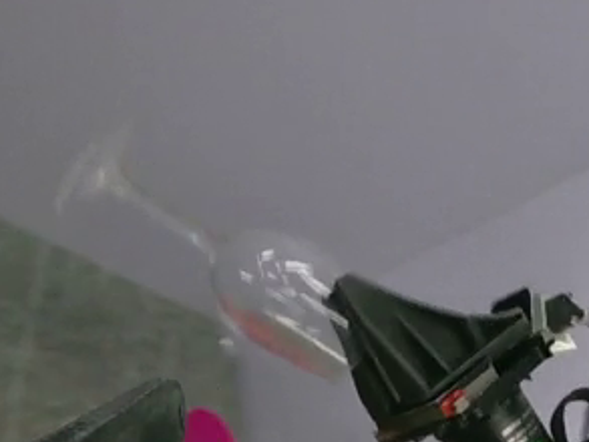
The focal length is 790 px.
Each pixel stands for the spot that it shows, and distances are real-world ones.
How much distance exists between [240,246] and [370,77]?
1.416 feet

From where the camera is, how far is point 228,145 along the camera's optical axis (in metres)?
0.877

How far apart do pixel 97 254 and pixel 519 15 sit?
1.842 feet

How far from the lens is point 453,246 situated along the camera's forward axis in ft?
3.595

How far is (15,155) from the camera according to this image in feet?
2.751

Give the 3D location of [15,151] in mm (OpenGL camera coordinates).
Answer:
(-272, 66, -834)

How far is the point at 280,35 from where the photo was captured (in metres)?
0.770

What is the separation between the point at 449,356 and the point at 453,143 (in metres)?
0.537

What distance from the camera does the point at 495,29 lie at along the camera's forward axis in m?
0.805

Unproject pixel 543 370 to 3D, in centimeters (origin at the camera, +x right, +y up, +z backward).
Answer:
(31.2, -18.7, -94.6)

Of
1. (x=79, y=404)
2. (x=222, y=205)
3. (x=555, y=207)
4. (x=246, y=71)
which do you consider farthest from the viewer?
(x=555, y=207)

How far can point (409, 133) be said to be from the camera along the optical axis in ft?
2.986

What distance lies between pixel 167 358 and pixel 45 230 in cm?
22.6

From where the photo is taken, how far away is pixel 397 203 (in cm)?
101.2

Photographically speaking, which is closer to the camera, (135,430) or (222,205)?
(135,430)

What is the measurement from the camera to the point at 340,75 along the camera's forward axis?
2.701ft

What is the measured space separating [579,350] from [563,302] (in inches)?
18.99

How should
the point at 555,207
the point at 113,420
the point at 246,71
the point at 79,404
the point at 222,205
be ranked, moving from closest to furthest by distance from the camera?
1. the point at 113,420
2. the point at 246,71
3. the point at 79,404
4. the point at 222,205
5. the point at 555,207

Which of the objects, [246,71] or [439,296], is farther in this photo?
[439,296]

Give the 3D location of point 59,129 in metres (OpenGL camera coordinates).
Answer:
(-0.226, 0.087, -0.821)

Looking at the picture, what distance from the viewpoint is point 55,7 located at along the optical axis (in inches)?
27.94

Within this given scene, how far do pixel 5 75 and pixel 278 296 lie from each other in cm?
43.9

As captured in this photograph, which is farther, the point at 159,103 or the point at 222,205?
the point at 222,205
